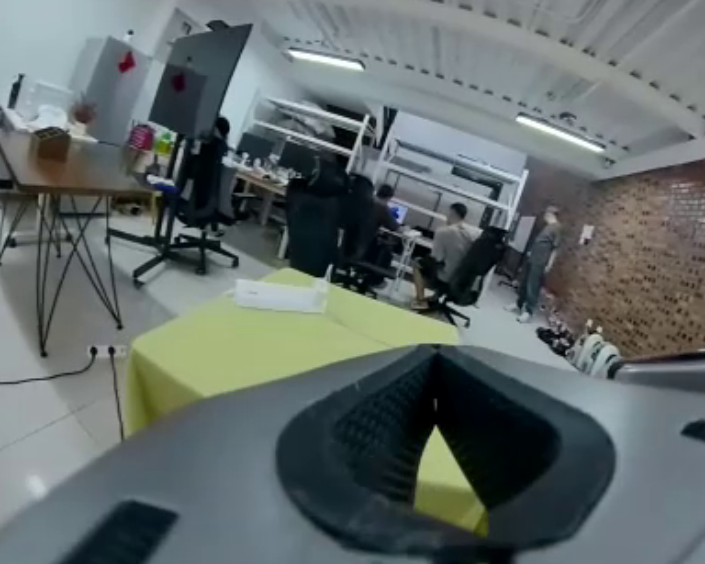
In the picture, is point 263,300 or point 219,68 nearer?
point 263,300

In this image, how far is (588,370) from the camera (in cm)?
209.7

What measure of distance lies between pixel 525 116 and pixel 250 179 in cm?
321.5

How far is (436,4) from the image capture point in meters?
1.580

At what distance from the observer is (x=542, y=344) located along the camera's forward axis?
108.69 inches

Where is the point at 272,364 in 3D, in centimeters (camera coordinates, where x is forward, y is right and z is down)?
(52.4, -14.5, 15.0)

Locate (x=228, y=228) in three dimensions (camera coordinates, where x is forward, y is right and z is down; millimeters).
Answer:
(3449, -1554, -601)

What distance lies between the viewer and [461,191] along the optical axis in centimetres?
344.7

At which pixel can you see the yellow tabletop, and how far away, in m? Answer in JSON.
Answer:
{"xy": [219, 342], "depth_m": 0.529}

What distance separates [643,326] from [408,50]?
4.159 metres

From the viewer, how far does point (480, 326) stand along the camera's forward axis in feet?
9.554

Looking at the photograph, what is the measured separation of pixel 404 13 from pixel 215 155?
2.052 meters

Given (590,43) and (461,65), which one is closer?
(590,43)

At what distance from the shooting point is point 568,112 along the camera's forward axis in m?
1.873

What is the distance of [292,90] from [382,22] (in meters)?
2.625

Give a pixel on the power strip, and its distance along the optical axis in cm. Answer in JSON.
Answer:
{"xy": [279, 294], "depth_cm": 70.7}

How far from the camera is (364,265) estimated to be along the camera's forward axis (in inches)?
65.21

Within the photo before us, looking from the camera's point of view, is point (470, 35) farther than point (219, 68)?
Yes

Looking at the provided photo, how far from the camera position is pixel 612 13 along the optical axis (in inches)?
29.18
